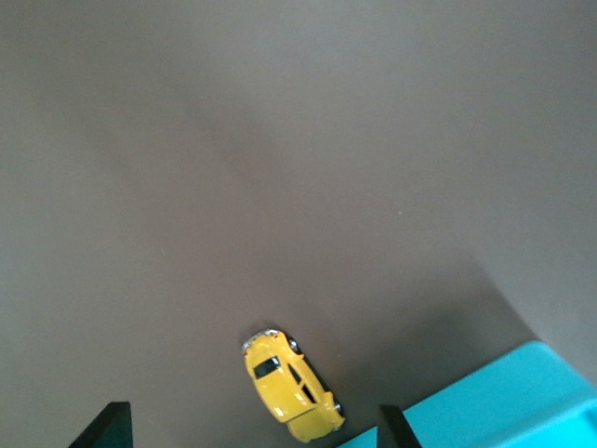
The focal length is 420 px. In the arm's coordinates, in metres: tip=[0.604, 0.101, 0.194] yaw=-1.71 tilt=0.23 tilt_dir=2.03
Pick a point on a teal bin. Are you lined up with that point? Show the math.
Teal bin: at (525, 419)
Where the gripper would land: (314, 276)
Error right in the picture ≈ 0.137 m
Error up in the picture ≈ -0.058 m
Picture right, in the arm's axes = (cos(yaw), sin(yaw)) = (cos(-1.71), sin(-1.71)) = (-0.139, -0.990)
Picture up, in the arm's axes = (-sin(yaw), cos(yaw)) = (0.990, -0.139)
Move = error right × picture right + error up × picture up = 0.137 × (-0.139, -0.990) + (-0.058) × (0.990, -0.139) = (-0.076, -0.128) m
New position = tip + move = (0.604, 0.101) + (-0.076, -0.128) = (0.528, -0.027) m
Distance to move = √((-0.076)² + (-0.128)²) = 0.149 m
Lined up (within 0.02 m)? 0.149 ≥ 0.02, so no
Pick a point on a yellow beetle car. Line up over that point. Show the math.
Yellow beetle car: at (294, 395)
Where the gripper would land: (314, 276)
Error right in the picture ≈ -0.013 m
Error up in the picture ≈ -0.094 m
Picture right, in the arm's axes = (cos(yaw), sin(yaw)) = (cos(-1.71), sin(-1.71)) = (-0.139, -0.990)
Picture up, in the arm's axes = (-sin(yaw), cos(yaw)) = (0.990, -0.139)
Move = error right × picture right + error up × picture up = -0.013 × (-0.139, -0.990) + (-0.094) × (0.990, -0.139) = (-0.091, 0.026) m
New position = tip + move = (0.604, 0.101) + (-0.091, 0.026) = (0.513, 0.127) m
Distance to move = √((-0.091)² + 0.026²) = 0.095 m
Already lined up (within 0.02 m)? 0.095 ≥ 0.02, so no
